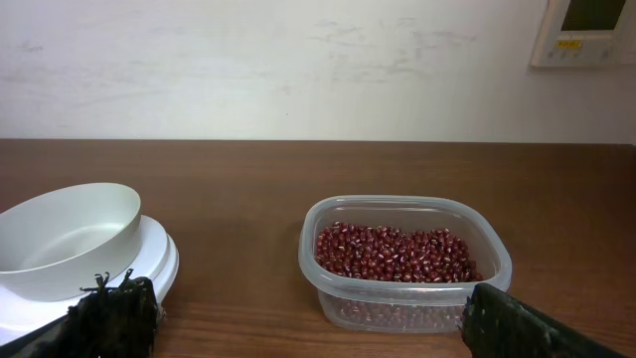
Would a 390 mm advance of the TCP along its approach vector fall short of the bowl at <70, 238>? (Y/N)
N.
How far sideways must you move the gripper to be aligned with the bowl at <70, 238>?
The side-to-side move that centers the gripper on the bowl at <70, 238> is 241 mm left.
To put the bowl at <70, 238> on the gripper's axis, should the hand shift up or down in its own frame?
For pointing at the bowl at <70, 238>, the required vertical shift in the tool frame is down.
